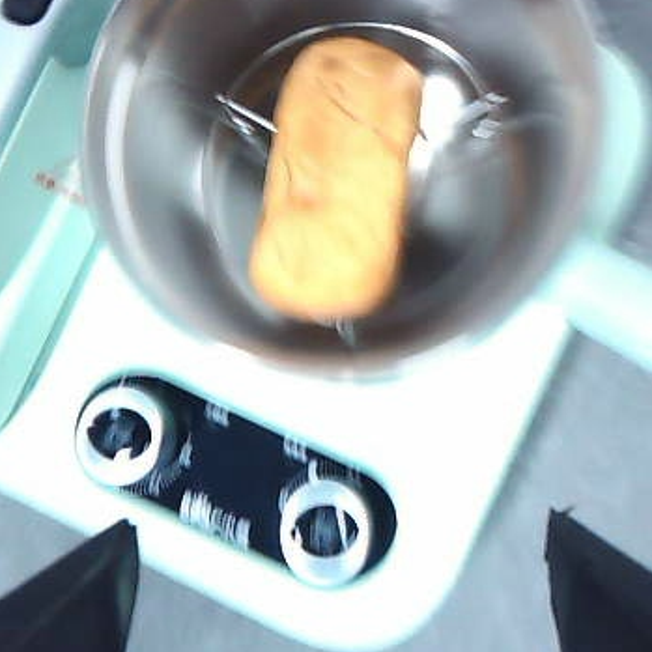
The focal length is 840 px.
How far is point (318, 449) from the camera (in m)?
0.328
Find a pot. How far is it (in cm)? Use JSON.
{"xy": [146, 159], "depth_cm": 26.5}
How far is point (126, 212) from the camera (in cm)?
25.9
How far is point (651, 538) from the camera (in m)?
0.368
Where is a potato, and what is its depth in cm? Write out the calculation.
Pixel: (331, 180)
Opposite edges: (315, 322), (357, 37)
Size in the image = √((357 - 315)² + (322 - 37)²) = 288 px
Physical size ≈ 8.8 cm
Distance from the camera = focal length · physical size / size in the image = 840 · 8.8 / 288 = 25.7 cm
